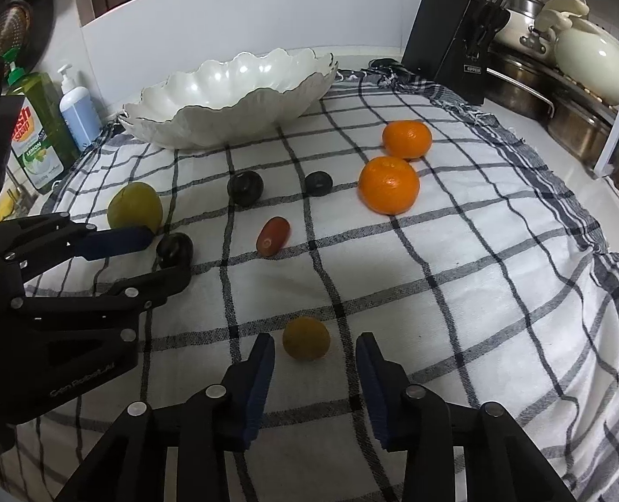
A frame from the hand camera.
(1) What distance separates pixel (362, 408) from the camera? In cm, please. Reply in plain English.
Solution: Seen from the camera, pixel (362, 408) lies at a depth of 11.4 cm.
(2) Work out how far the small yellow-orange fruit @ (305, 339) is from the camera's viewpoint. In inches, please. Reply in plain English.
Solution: The small yellow-orange fruit @ (305, 339) appears at a camera distance of 4.9 in.
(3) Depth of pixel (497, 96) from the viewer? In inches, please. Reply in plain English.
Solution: In this image, the depth of pixel (497, 96) is roughly 14.9 in.
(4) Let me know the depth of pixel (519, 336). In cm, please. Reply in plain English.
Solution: The camera sees pixel (519, 336) at a depth of 12.5 cm.
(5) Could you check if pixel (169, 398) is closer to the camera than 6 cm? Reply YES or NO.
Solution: NO
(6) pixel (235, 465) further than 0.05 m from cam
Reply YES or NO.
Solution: YES
